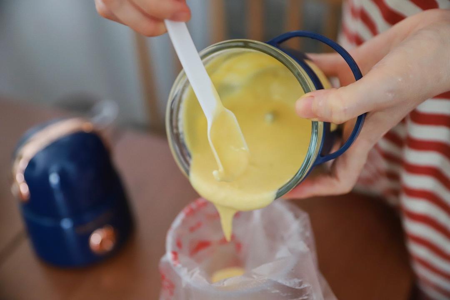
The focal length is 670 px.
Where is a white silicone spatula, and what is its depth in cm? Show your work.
Position in the image: (207, 101)
Edges: (173, 21), (237, 175)
Apparent span = √((237 - 173)² + (175 - 21)²) = 167 px
True span ≈ 11.7 cm
Distance from the camera = focal length · true span / apparent span = 670 · 11.7 / 167 = 46.9 cm
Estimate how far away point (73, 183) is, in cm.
57.8
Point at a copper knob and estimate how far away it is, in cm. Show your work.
Position in the image: (102, 239)
Edges: (93, 251), (112, 228)
Apparent span = √((112 - 93)² + (251 - 228)²) = 30 px
True span ≈ 2.8 cm
Distance from the camera = focal length · true span / apparent span = 670 · 2.8 / 30 = 62.5 cm
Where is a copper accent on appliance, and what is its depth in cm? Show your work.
Position in the image: (39, 146)
Edges: (11, 191), (73, 118)
Apparent span = √((73 - 11)² + (191 - 118)²) = 96 px
True span ≈ 8.6 cm
Distance from the camera = focal length · true span / apparent span = 670 · 8.6 / 96 = 60.0 cm
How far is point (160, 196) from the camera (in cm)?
66.9
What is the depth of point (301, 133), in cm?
48.7
